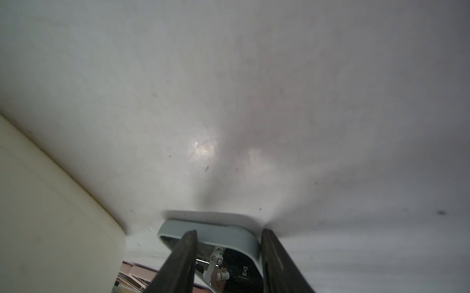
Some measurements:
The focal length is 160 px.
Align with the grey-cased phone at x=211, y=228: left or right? left
